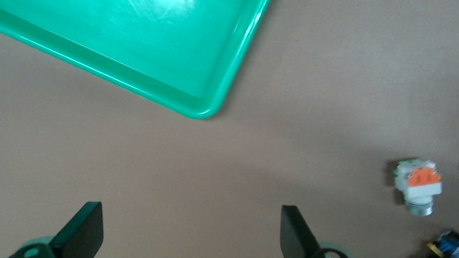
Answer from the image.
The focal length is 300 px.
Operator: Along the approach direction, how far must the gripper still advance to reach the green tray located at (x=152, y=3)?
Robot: 201mm
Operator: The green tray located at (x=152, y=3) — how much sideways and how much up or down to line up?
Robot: Left: 59mm; up: 166mm
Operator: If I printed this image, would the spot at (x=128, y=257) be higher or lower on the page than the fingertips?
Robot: Lower
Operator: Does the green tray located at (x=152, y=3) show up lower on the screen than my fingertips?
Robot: No
